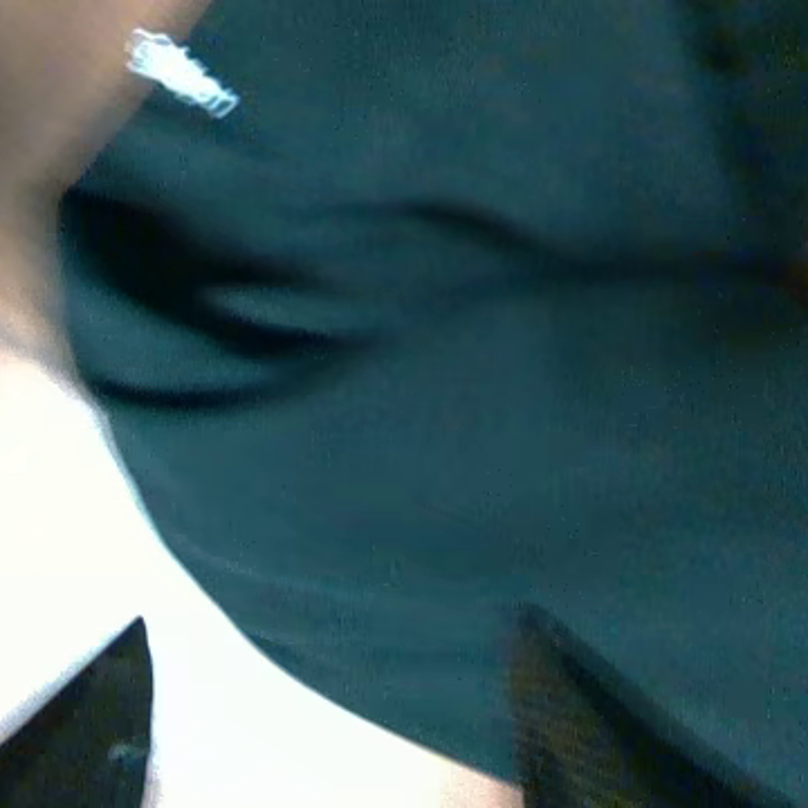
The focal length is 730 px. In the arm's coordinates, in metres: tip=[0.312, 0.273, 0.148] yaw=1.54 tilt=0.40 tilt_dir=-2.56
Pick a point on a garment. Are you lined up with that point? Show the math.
Garment: at (474, 389)
Spot straight below the gripper: (438, 458)
Error right in the picture ≈ 0.011 m
Error up in the picture ≈ 0.024 m
Picture right, in the arm's axes = (cos(yaw), sin(yaw)) = (cos(1.54), sin(1.54)) = (0.031, 1.000)
Picture up, in the arm's axes = (-sin(yaw), cos(yaw)) = (-1.000, 0.031)
Move = error right × picture right + error up × picture up = 0.011 × (0.031, 1.000) + 0.024 × (-1.000, 0.031) = (-0.024, 0.012) m
Goal = tip + move = (0.312, 0.273) + (-0.024, 0.012) = (0.288, 0.285) m
Length of the move = √((-0.024)² + 0.012²) = 0.027 m
Lined up (within 0.02 m)? 0.027 ≥ 0.02, so no
